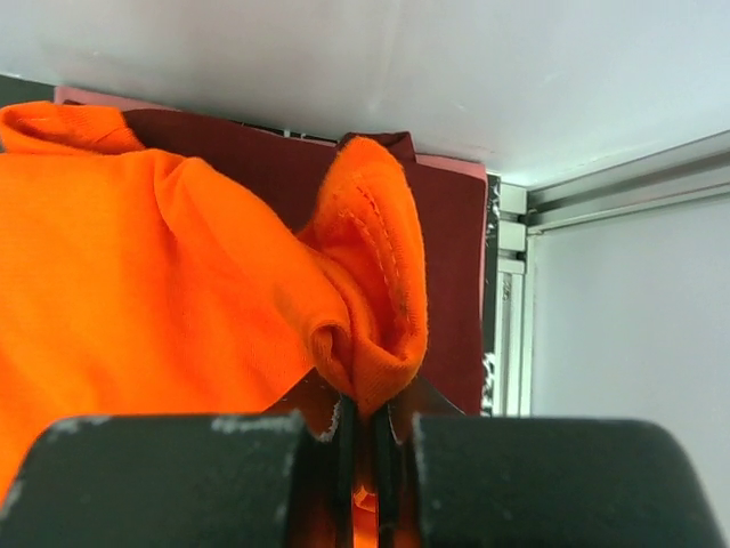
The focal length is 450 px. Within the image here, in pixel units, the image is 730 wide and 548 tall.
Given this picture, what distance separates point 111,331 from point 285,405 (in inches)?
3.90

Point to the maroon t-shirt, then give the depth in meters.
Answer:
[451,217], 0.272 meters

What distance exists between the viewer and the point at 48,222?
0.153 meters

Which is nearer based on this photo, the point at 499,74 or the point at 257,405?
the point at 257,405

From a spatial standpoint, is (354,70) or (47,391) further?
(354,70)

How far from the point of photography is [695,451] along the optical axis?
0.256 m

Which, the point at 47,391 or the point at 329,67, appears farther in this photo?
the point at 329,67

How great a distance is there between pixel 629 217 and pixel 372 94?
0.201 meters

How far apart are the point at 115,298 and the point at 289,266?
76 mm

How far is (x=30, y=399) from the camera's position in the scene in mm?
148

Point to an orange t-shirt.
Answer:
[171,285]

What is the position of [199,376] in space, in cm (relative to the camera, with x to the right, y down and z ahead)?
(-5.9, 3.4, 15.5)

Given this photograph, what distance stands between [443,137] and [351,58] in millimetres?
90

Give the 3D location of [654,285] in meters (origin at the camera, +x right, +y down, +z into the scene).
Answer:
(0.183, 0.005, 0.285)

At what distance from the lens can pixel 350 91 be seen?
0.220 m

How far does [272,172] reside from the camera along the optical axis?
225 millimetres

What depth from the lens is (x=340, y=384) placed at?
3.74 inches

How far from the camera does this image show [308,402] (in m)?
0.086

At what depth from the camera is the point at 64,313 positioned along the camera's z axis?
0.151 meters
